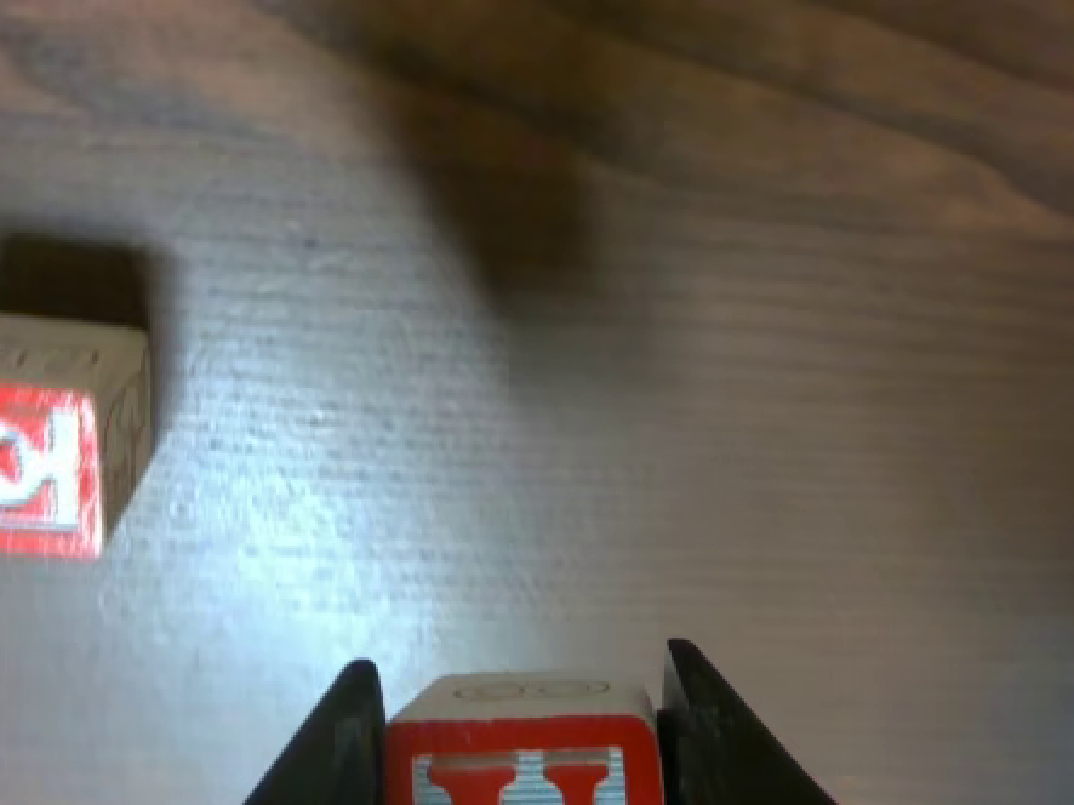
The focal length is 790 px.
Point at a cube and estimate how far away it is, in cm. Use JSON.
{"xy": [15, 415], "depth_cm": 11.5}
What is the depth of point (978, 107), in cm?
14.5
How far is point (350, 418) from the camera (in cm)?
15.5
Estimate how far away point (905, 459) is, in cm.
17.7
